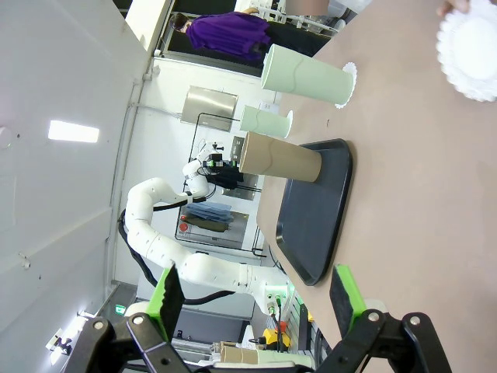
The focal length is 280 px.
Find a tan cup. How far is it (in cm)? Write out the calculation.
Pixel: (268, 155)
Endpoints: (241, 151), (321, 162)
Apparent span = sqrt((321 - 241)**2 + (162 - 151)**2) = 81 px
Physical span ~ 16.2 cm
Distance from the camera = focal length * physical span / apparent span = 280 * 16.2 / 81 = 56.0 cm
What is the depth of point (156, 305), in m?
0.103
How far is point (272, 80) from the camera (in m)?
0.456
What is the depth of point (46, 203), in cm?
211.4
